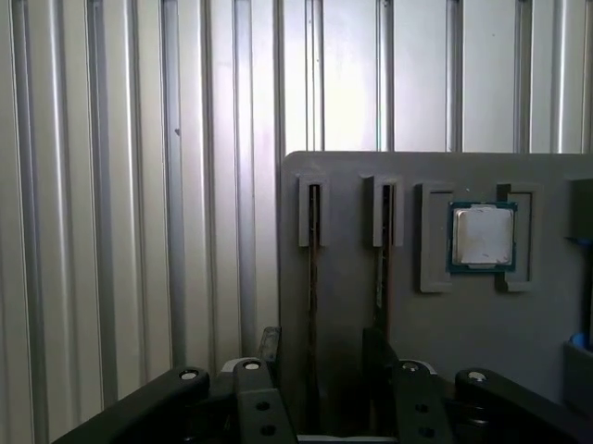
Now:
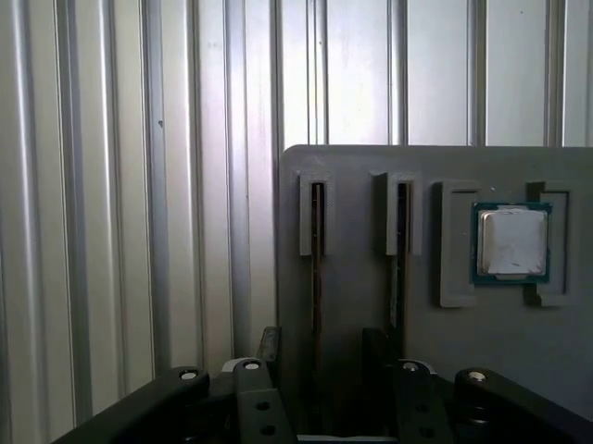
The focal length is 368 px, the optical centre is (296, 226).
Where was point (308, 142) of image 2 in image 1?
[306, 149]
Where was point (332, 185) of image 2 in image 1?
[326, 186]
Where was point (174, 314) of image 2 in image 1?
[189, 299]
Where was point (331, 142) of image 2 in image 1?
[326, 149]
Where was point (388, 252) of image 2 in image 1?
[375, 244]
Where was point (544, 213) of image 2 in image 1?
[510, 211]
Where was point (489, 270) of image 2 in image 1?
[462, 260]
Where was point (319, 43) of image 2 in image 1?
[316, 60]
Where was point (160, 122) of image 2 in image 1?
[177, 130]
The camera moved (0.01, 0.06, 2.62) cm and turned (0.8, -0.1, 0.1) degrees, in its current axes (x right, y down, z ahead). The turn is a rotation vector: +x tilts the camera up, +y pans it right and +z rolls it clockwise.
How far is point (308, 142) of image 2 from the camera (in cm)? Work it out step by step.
Match in image 1: (306, 149)
Lens distortion: small
With the camera's turn undone = (306, 149) rotated by (-0.8, 0.1, -0.1) degrees = (306, 154)
Shift in y = 154 − 142 = 12 px
Pixels from centre = 154 − 226 = -72 px
Depth = (focal length × move down − pixels from centre × move ahead) / shift = (368 × 0.06 − (-72) × 2.62) / 12 = (22.08 − (-188.64)) / 12 = 210.72 / 12 = 17.6 cm
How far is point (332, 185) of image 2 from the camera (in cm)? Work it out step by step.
Match in image 1: (326, 186)
Lens distortion: small
With the camera's turn undone = (326, 186) rotated by (-0.8, 0.1, -0.1) degrees = (327, 191)
Shift in y = 191 − 185 = 6 px, too small to triangulate
Estimated depth ≈ 16.0 cm
